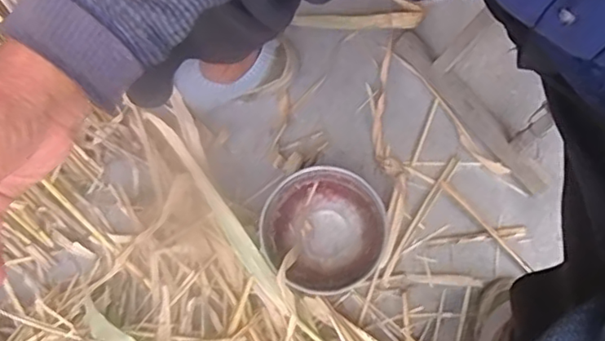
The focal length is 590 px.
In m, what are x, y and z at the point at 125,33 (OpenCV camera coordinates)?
(-0.092, -0.072, 0.307)

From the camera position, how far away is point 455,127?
844 mm

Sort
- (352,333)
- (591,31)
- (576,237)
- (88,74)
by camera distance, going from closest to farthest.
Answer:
(591,31) < (88,74) < (576,237) < (352,333)

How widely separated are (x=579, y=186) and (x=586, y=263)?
3.01 inches

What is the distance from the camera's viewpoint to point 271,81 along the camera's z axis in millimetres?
835

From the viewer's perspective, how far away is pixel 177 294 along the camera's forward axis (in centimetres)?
78.4

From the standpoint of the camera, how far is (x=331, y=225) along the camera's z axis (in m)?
0.81

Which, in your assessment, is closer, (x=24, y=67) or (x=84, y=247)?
(x=24, y=67)

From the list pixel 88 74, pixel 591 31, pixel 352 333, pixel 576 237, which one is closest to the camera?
pixel 591 31

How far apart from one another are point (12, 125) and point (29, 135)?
12mm

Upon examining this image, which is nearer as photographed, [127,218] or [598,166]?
[598,166]

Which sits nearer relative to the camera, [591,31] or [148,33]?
[591,31]

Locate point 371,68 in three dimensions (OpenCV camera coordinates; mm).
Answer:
(102, -151, 873)

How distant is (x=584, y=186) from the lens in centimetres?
44.0

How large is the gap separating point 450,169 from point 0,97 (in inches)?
26.12

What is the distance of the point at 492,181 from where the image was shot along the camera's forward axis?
2.729ft

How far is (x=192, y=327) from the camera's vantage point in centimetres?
77.0

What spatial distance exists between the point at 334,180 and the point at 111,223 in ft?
1.05

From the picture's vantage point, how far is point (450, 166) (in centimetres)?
83.7

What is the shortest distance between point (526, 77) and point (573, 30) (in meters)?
0.62

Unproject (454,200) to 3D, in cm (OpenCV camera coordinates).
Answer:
(21.5, 4.2, 82.9)

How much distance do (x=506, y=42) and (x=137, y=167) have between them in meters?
0.56

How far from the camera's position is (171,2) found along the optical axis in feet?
1.03
